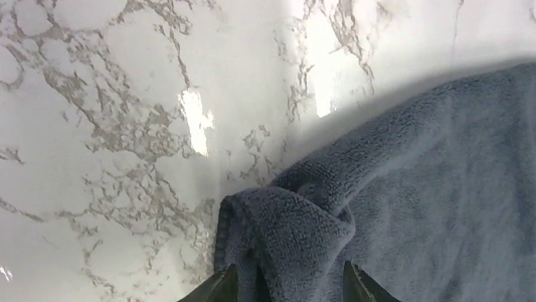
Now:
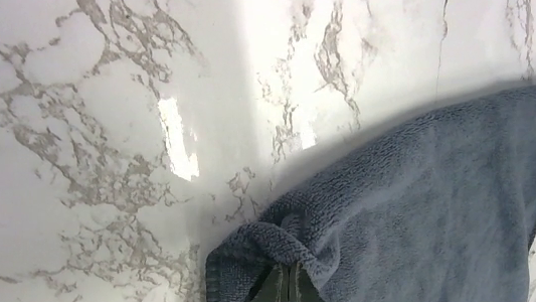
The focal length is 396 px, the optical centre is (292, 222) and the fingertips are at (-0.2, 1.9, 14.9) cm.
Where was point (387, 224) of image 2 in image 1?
[400, 194]
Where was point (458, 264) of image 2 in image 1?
[471, 242]
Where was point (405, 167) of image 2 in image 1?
[421, 137]
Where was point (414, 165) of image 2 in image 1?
[430, 135]
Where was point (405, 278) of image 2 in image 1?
[417, 251]
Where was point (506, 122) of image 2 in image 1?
[523, 95]
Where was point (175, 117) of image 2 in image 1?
[194, 69]
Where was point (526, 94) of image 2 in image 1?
out of view
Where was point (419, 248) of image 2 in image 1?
[432, 221]
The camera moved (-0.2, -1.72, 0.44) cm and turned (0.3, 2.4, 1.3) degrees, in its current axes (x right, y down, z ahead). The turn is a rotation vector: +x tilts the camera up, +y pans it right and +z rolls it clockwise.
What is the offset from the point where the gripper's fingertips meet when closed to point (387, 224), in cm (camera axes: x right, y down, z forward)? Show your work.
Match in image 1: (400, 194)
Lens distortion: small
Without the rotation = (400, 194) rotated by (-0.3, -2.4, -1.3) degrees = (382, 194)
Disparity in y = 194 - 224 = -30 px
Pixels from centre = 194 - 222 = -28 px
Depth = (focal length * move down - pixels from centre * move ahead) / disparity = (396 * (-1.72) - (-28) * 0.44) / (-30) = (-681.12 - (-12.32)) / (-30) = -668.8 / (-30) = 22.3 cm
Right of the camera = (x - centre x) * depth / focal length = (387 - 292) * 22.3 / 396 = 5.3 cm
Down from the camera = (y - centre y) * depth / focal length = (224 - 222) * 22.3 / 396 = 0.1 cm
Offset = (right, down, depth) - fingertips = (5.3, 0.1, 22.3) - (-0.2, 1.9, 14.9) = (5.5, -1.8, 7.4) cm
Is that point where the fingertips would close? no
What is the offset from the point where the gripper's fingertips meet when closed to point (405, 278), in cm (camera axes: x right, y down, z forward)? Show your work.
Match in image 1: (417, 251)
Lens distortion: small
Without the rotation = (417, 251) rotated by (-0.3, -2.4, -1.3) degrees = (400, 250)
Disparity in y = 250 - 278 = -28 px
Pixels from centre = 250 - 222 = 28 px
Depth = (focal length * move down - pixels from centre * move ahead) / disparity = (396 * (-1.72) - 28 * 0.44) / (-28) = (-681.12 - 12.32) / (-28) = -693.44 / (-28) = 24.8 cm
Right of the camera = (x - centre x) * depth / focal length = (405 - 292) * 24.8 / 396 = 7.1 cm
Down from the camera = (y - centre y) * depth / focal length = (278 - 222) * 24.8 / 396 = 3.5 cm
Offset = (right, down, depth) - fingertips = (7.1, 3.5, 24.8) - (-0.2, 1.9, 14.9) = (7.3, 1.6, 9.9) cm
Is that point where the fingertips would close? no
